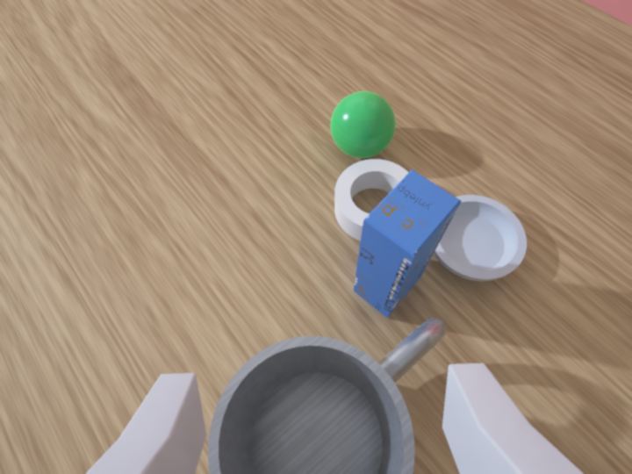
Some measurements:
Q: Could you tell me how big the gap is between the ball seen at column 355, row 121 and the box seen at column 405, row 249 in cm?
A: About 6 centimeters.
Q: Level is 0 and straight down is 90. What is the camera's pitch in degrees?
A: About 63 degrees.
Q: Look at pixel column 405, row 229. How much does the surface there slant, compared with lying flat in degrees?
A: About 0 degrees.
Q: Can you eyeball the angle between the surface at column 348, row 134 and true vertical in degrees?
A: About 26 degrees.
